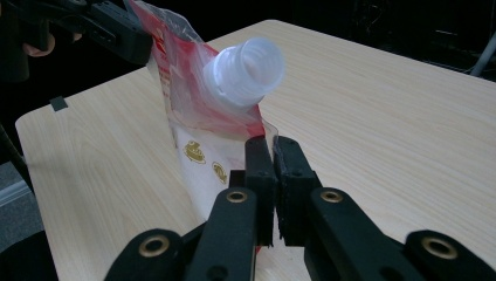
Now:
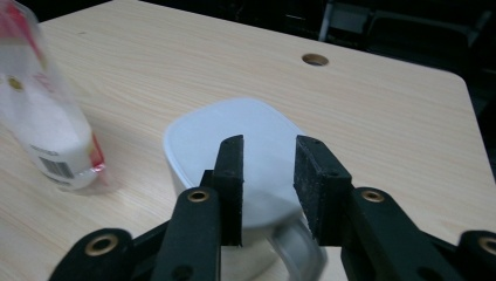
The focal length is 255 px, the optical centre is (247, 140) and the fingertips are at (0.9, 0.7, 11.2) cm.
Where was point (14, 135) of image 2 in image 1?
[190, 199]
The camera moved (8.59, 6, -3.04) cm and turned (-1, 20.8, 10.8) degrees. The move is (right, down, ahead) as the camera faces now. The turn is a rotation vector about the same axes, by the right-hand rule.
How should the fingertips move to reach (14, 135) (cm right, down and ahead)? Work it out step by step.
In image 1: (190, 199)
Lens distortion: small
With the camera's turn undone = (190, 199) rotated by (1, -20.8, -10.8) degrees = (95, 224)
Disparity in y = 224 - 135 = 89 px
Pixels from centre = 224 - 140 = 84 px
Depth = (focal length × move down - pixels from centre × move ahead) / disparity = (255 × 6 - 84 × (-3.04)) / 89 = (1530 - (-255.36)) / 89 = 1785.36 / 89 = 20.1 cm
Right of the camera ≈ -18.6 cm
Down from the camera ≈ -0.4 cm
From the fingertips = (right, down, depth) - fingertips = (-18.6, -0.4, 20.1) - (0.9, 0.7, 11.2) = (-19.5, -1.1, 8.9) cm
Between the fingers? no
